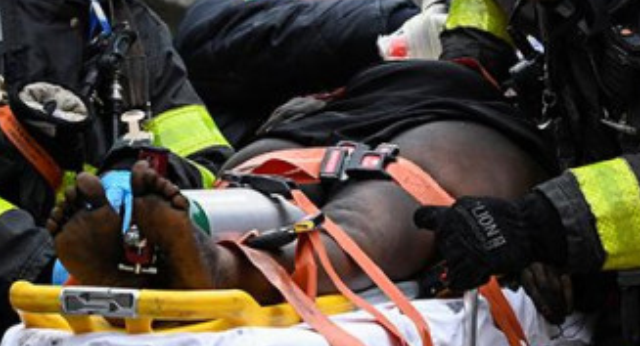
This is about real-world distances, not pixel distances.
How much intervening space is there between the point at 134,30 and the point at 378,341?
189 cm

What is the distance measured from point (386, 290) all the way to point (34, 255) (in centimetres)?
75

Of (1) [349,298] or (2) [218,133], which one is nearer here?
(1) [349,298]

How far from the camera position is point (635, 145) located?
921 centimetres

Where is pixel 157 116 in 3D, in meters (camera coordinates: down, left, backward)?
(-0.12, 0.33, -9.64)

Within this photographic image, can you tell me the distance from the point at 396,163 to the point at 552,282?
39cm

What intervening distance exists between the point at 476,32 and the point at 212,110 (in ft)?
4.20

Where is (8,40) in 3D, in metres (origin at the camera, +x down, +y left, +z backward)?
(-0.26, 0.61, -9.19)

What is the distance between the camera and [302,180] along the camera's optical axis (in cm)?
902

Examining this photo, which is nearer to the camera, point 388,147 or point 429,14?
point 388,147

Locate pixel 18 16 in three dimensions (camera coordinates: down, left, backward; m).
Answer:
(-0.31, 0.59, -9.24)

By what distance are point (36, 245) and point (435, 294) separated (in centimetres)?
77

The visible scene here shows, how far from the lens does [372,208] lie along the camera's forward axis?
879 cm

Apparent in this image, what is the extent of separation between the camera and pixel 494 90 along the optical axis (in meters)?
9.97

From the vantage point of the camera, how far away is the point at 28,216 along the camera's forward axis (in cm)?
881

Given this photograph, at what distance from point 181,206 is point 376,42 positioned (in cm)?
322

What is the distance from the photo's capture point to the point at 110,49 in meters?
9.38

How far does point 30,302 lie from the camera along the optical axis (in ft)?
25.5

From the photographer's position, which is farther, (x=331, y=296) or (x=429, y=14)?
(x=429, y=14)

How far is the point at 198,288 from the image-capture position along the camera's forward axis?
25.8 ft

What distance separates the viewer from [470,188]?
30.6 feet
